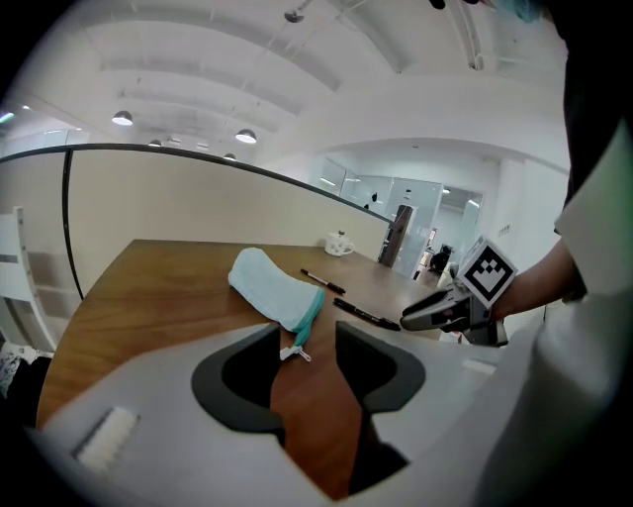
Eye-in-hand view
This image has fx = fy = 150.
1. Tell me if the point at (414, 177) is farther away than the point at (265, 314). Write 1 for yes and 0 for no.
1
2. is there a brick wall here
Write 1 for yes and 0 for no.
0
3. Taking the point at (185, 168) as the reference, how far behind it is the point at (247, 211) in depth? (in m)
roughly 0.170 m
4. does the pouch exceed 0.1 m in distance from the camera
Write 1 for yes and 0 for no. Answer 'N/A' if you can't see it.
1
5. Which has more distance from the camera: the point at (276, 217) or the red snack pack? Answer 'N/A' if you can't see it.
N/A
